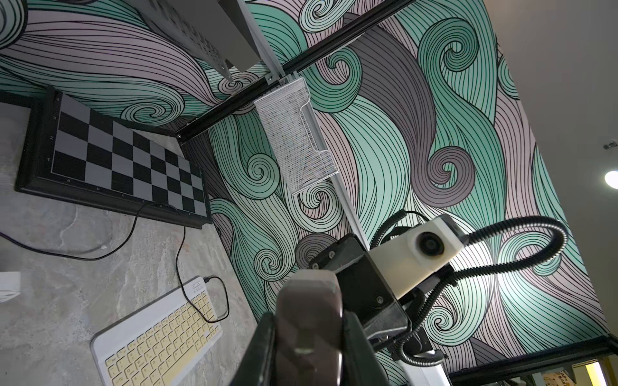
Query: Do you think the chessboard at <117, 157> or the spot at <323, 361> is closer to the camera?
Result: The spot at <323, 361>.
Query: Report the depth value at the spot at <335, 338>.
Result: About 7.8 centimetres.
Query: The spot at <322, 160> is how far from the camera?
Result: About 61.0 centimetres.
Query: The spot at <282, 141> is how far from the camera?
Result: About 60.1 centimetres.
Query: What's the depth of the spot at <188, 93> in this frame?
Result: About 59.2 centimetres.
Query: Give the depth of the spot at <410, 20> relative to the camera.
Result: About 60.7 centimetres.
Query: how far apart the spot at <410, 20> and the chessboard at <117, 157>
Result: About 79.6 centimetres.
